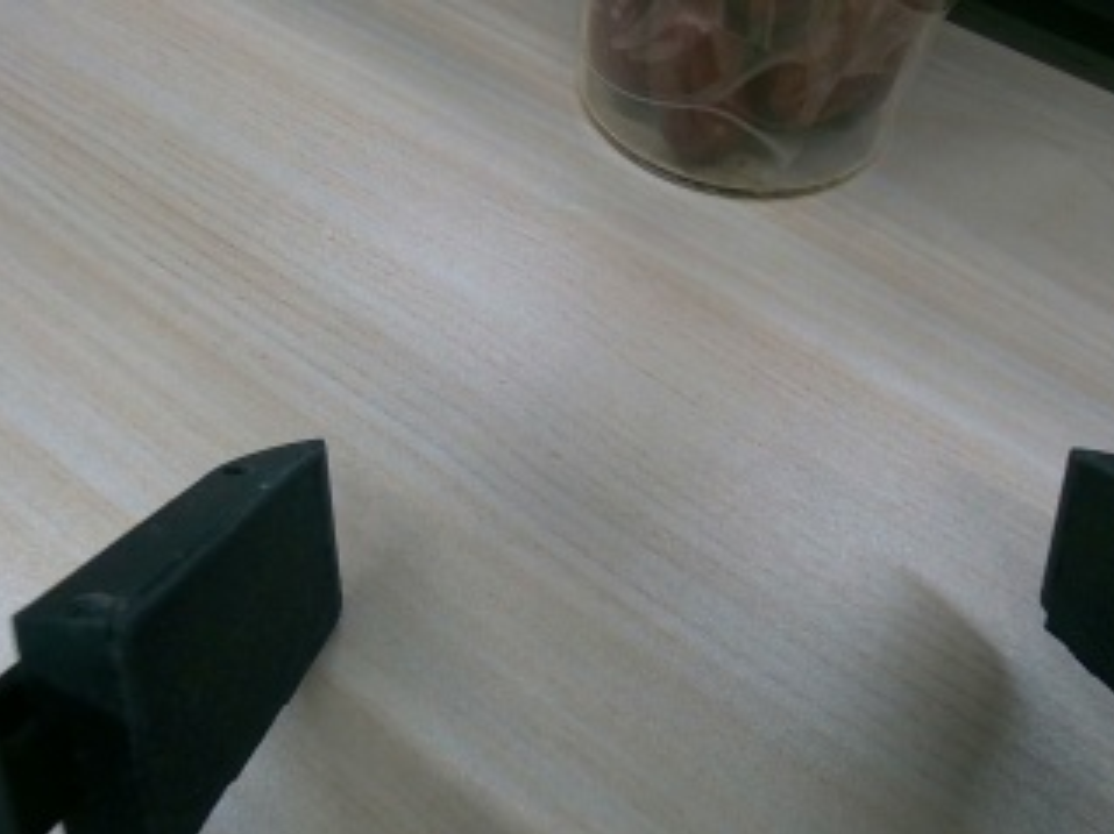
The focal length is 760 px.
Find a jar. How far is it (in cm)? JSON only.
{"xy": [738, 88], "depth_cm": 12.4}
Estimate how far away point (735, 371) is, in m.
0.122
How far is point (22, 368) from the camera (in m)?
0.112
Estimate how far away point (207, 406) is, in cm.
11.2
